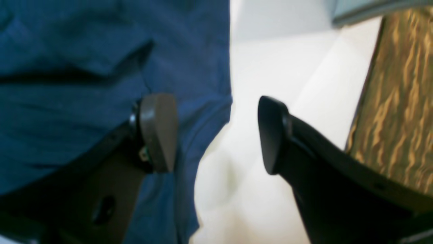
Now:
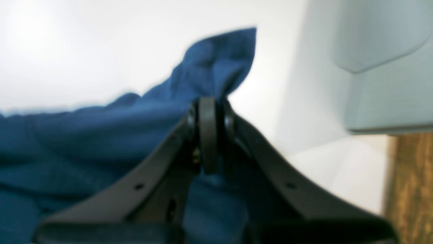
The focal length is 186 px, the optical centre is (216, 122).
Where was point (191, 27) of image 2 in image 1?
out of view
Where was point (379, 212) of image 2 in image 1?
[345, 124]
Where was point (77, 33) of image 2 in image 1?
out of view
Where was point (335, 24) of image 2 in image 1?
out of view
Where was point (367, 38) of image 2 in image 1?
out of view
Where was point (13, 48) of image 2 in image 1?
out of view
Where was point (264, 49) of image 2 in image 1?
out of view
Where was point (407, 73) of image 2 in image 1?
out of view
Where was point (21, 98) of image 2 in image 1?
out of view
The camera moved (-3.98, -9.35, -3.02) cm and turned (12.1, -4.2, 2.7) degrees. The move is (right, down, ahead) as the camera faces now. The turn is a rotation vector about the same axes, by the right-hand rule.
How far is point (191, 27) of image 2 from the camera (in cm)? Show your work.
Same point in image 1: out of view, so can't triangulate
Depth by eye ≈ 22.8 cm
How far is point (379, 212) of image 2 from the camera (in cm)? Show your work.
Same point in image 1: (345, 124)
Lens distortion: small
Corrected for the turn = (345, 124) rotated by (-12.1, 4.2, -2.7) degrees = (370, 158)
Parallax in y = 158 - 212 = -54 px
Pixels from centre = 158 - 122 = 36 px
Depth = (focal length × move down - pixels from centre × move ahead) / parallax = (186 × (-9.35) - 36 × (-3.02)) / (-54) = (-1739.1 - (-108.72)) / (-54) = -1630.38 / (-54) = 30.2 cm
